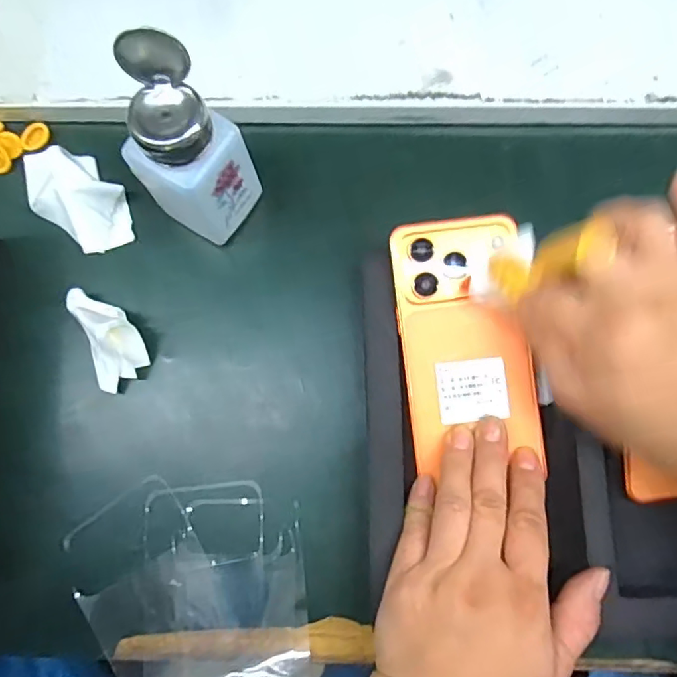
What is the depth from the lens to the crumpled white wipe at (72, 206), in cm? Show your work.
Edges: (25, 155), (134, 241)
Actual size parallel to the image plane ≈ 9.3 cm
Size in the image = √((134 - 25)² + (241 - 155)²) = 139 px
Focal length ≈ 530 px
Distance from the camera = focal length × actual size / size in the image = 530 × 9.3 / 139 = 35.5 cm
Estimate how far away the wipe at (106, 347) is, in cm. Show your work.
Edges: (72, 288), (115, 394)
Actual size parallel to the image plane ≈ 7.2 cm
Size in the image = √((115 - 72)² + (394 - 288)²) = 114 px
Distance from the camera = focal length × actual size / size in the image = 530 × 7.2 / 114 = 33.5 cm
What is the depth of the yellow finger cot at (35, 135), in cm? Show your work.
Edges: (20, 137), (50, 137)
Actual size parallel to the image plane ≈ 2.1 cm
Size in the image = 50 - 20 = 30 px
Distance from the camera = focal length × actual size / size in the image = 530 × 2.1 / 30 = 37.1 cm
